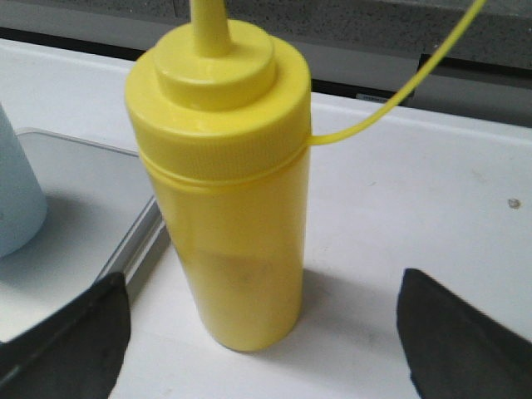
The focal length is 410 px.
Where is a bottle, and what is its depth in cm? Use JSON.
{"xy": [219, 95], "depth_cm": 11.6}
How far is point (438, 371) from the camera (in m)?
0.094
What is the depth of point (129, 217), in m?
0.255
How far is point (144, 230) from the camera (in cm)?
25.8
